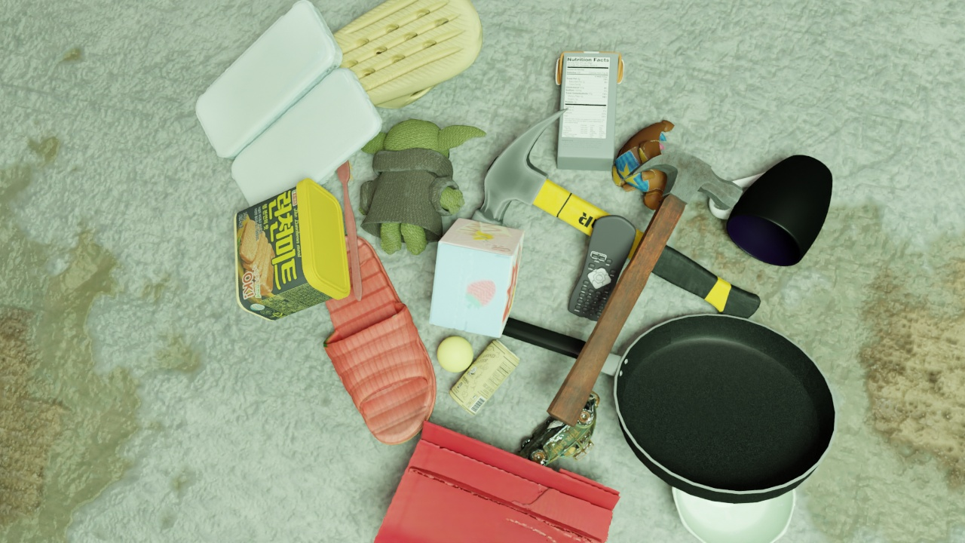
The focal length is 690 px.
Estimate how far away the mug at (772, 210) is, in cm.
73.8
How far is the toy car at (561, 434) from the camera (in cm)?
73.5
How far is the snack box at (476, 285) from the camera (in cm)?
73.1
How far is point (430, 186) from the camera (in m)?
0.737
